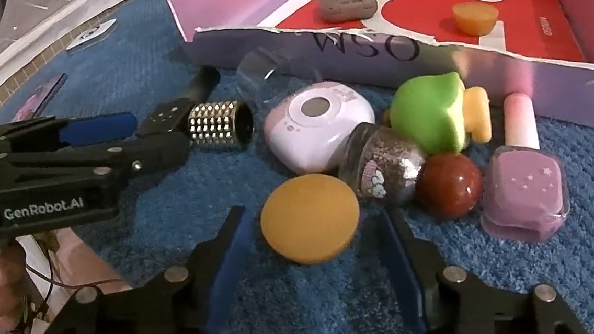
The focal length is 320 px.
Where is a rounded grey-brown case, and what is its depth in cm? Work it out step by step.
Location: (346, 4)
Edge pixels: (318, 8), (377, 1)
Size in the image = √((377 - 318)² + (8 - 1)²) = 59 px
Actual size ≈ 5.0 cm
Distance from the camera = focal length · actual size / size in the image = 320 · 5.0 / 59 = 27.1 cm
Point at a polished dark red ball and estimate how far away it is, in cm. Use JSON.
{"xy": [449, 185], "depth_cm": 11.1}
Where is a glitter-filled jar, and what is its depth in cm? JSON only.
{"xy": [378, 169], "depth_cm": 11.9}
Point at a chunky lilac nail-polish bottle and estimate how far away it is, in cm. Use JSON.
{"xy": [525, 182], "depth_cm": 10.4}
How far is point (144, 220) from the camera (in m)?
0.147
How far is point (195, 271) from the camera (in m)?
0.077
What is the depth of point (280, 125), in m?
0.148
